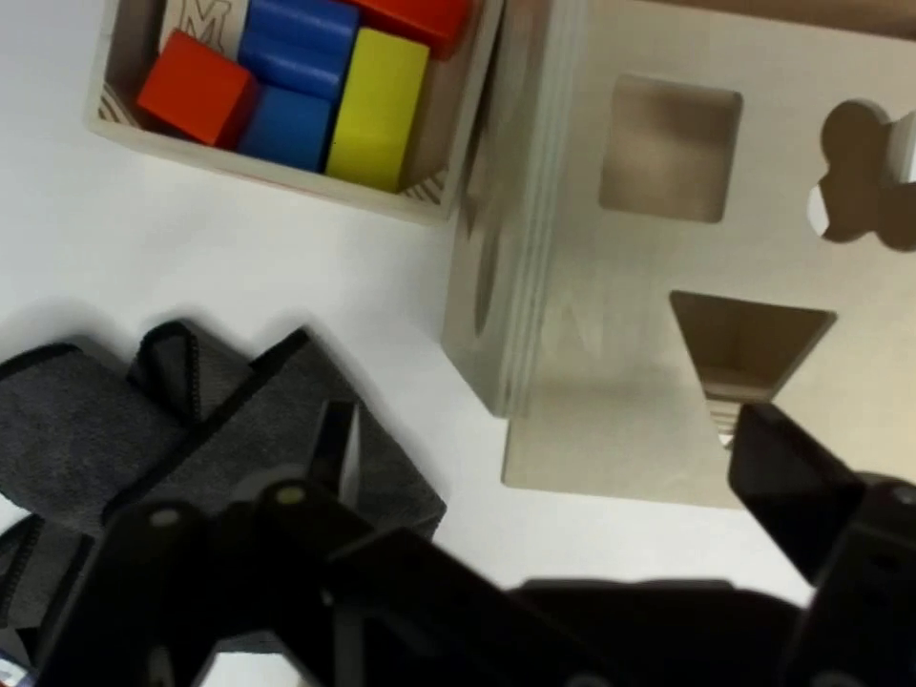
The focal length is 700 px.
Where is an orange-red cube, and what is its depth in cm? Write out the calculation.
Pixel: (195, 88)
Endpoints: (178, 129), (222, 56)
Apparent size = sqrt((222 - 178)^2 + (129 - 56)^2) = 85 px
Physical size ≈ 3.0 cm
Depth = focal length * physical size / apparent size = 700 * 3.0 / 85 = 24.7 cm
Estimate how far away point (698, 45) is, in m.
0.182
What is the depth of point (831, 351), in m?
0.195
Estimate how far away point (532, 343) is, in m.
0.182
